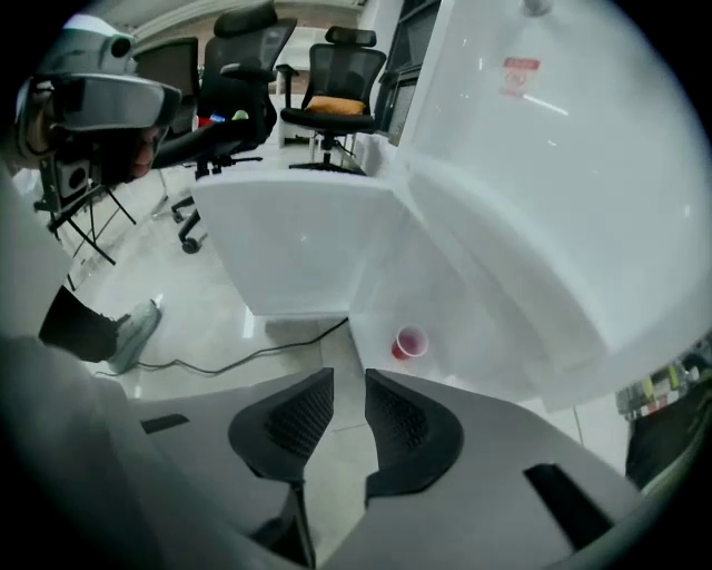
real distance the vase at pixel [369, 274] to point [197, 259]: no vase visible
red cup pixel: [407, 344]
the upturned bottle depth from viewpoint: upturned bottle not found
